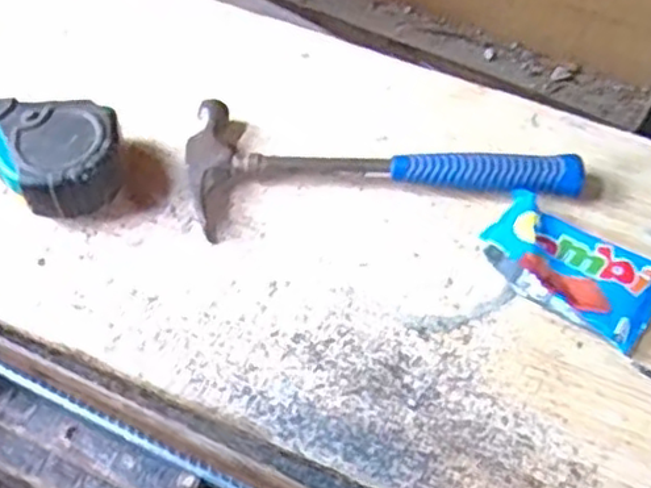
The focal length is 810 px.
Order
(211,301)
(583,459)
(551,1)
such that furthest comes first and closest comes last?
1. (551,1)
2. (211,301)
3. (583,459)

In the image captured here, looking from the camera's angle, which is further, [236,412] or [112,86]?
[112,86]

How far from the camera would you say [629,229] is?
0.532m

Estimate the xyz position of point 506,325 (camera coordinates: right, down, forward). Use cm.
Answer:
(11.2, 5.0, 49.6)

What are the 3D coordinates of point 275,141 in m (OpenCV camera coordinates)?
(-0.035, -0.073, 0.573)

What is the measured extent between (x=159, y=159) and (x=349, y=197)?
13.4 cm

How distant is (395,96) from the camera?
1.952 ft

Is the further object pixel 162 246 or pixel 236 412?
pixel 162 246

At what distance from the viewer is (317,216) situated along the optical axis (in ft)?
1.765

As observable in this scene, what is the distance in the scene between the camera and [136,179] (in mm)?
547

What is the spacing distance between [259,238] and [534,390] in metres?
0.197

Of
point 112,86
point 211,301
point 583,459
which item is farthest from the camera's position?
point 112,86

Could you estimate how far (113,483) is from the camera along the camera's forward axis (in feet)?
1.501

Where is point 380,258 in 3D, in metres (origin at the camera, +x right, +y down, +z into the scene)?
(0.036, 0.009, 0.523)

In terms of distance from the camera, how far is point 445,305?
19.81 inches

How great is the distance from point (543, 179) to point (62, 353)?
0.323 m

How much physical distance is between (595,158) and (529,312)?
0.134m

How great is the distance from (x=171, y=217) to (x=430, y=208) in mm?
172

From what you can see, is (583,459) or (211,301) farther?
(211,301)

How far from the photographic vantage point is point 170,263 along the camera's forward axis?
0.518 m

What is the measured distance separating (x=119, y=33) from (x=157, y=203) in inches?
6.51

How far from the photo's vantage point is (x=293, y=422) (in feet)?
1.526

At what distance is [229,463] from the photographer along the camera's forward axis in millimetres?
445
